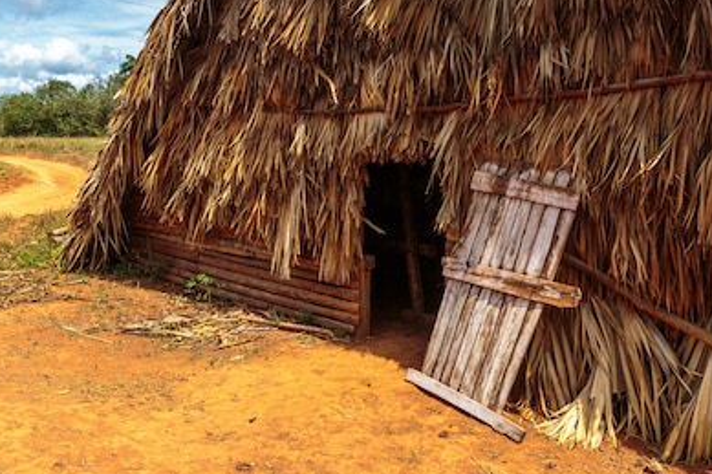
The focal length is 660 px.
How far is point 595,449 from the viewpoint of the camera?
13.1 ft

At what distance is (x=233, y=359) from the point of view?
215 inches

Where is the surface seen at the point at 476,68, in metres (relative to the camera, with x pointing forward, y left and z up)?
(4.71, -0.88, 1.22)

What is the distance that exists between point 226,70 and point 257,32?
56 cm

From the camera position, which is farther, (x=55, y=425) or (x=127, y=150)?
(x=127, y=150)

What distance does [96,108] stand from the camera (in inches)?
1210

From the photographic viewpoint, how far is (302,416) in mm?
4425

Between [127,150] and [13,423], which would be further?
[127,150]

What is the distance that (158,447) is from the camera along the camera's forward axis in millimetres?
3984

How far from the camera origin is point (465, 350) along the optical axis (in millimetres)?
4642

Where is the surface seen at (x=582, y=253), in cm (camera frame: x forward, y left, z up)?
(444, -154, -11)

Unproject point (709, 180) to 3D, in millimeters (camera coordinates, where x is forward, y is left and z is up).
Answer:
(3864, -2127, 340)

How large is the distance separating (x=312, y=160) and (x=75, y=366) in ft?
7.92

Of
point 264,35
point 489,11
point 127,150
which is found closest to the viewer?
point 489,11

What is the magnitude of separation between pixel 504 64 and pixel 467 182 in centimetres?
89

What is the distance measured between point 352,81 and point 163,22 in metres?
2.43

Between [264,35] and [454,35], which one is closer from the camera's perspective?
[454,35]

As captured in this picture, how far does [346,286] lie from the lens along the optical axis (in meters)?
5.80

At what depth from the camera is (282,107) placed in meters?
5.84

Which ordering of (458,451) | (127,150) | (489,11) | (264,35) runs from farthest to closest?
(127,150) > (264,35) > (489,11) > (458,451)

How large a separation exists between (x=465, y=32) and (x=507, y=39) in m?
0.36

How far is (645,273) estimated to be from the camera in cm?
416

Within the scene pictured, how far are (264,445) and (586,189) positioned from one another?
2.59 m
